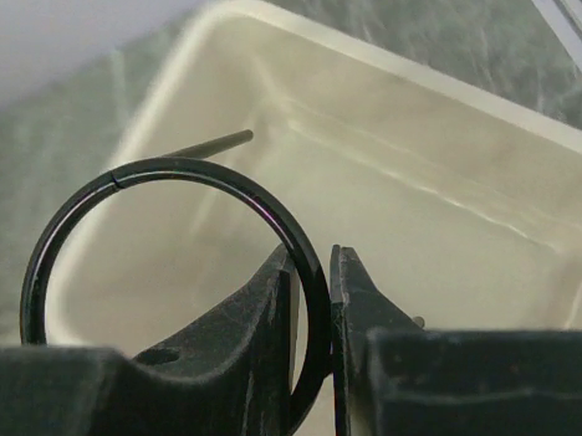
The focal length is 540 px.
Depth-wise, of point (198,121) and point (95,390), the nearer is point (95,390).
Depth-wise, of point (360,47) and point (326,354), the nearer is point (326,354).
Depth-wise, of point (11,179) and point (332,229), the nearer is point (332,229).
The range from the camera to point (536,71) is 406mm.
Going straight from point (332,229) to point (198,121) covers 136mm.
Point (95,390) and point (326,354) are 96mm apart.
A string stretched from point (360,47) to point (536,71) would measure 203mm.
